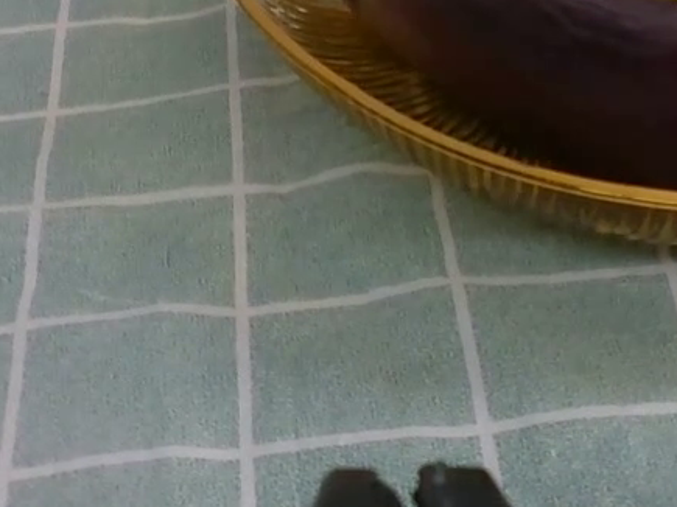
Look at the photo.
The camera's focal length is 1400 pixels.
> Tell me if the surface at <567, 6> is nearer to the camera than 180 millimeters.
no
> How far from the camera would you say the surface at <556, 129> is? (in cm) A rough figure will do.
31 centimeters
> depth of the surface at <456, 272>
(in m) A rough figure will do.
0.31 meters
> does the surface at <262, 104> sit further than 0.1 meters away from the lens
yes
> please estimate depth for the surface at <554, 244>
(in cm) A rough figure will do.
31 centimeters
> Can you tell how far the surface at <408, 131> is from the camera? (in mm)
288 millimeters
